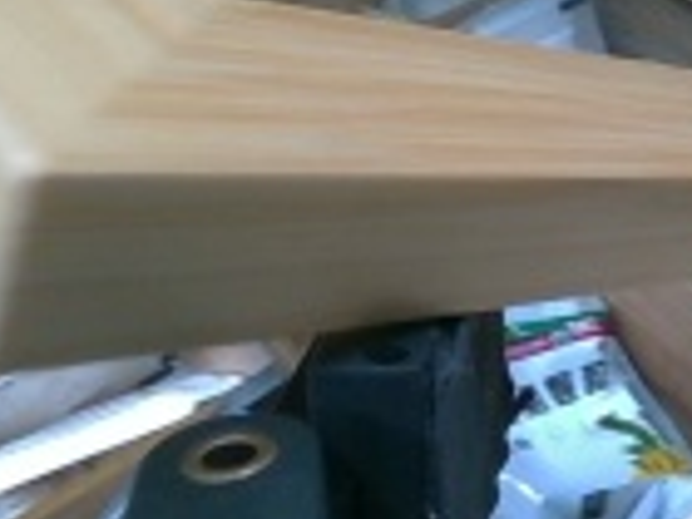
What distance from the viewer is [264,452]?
7.2 centimetres

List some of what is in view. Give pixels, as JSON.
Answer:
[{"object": "lid", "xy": [318, 145]}]

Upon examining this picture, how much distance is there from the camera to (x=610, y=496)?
0.185 metres

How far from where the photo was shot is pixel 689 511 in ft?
0.598

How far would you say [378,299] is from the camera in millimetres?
79

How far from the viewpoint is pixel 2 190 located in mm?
68
